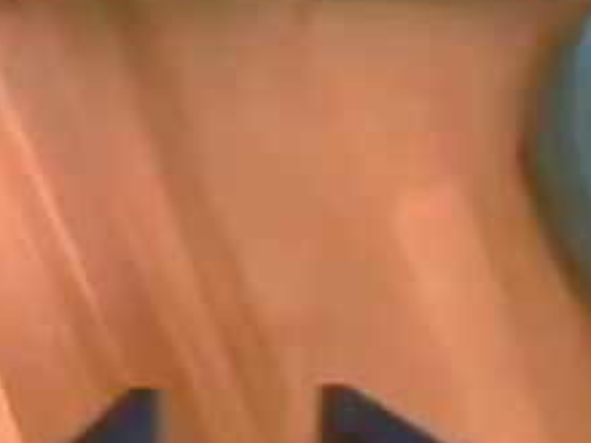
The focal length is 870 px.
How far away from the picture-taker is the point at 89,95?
6.98 inches

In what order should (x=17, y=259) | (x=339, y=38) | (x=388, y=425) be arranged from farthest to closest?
(x=339, y=38), (x=17, y=259), (x=388, y=425)

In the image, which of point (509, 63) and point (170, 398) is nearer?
point (170, 398)

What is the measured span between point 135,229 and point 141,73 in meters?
0.033

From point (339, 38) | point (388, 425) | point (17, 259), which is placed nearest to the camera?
point (388, 425)

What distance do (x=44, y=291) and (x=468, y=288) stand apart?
0.292 ft

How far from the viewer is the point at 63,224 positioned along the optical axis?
6.78 inches

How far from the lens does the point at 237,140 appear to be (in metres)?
0.183

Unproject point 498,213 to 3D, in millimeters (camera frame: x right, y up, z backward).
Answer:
(42, 1, -195)

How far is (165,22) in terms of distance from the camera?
0.602 ft

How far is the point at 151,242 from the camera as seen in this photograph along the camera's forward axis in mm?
176

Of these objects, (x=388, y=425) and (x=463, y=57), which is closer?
(x=388, y=425)

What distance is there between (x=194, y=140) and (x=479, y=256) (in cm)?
6.5

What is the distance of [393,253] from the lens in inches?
7.39

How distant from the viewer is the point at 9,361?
0.166 m

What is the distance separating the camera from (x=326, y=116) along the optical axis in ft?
0.619

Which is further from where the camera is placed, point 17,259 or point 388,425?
point 17,259

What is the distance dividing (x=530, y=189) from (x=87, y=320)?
0.325 ft

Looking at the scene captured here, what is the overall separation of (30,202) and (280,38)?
63mm

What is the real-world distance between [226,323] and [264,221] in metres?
0.023

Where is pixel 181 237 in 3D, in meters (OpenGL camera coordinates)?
(-0.024, -0.003, -0.178)

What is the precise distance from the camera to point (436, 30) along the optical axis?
19.7cm

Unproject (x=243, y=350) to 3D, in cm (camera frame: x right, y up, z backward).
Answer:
(-1.1, -2.6, -17.7)
